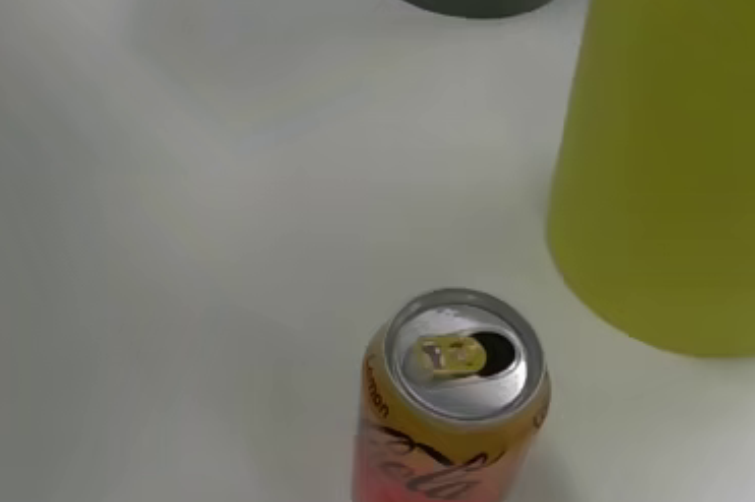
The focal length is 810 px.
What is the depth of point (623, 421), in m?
0.399
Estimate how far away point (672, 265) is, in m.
0.375
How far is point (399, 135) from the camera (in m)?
0.523
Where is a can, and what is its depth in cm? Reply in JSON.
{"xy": [446, 427], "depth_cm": 25.7}
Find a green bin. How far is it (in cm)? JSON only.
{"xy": [705, 124], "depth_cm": 30.9}
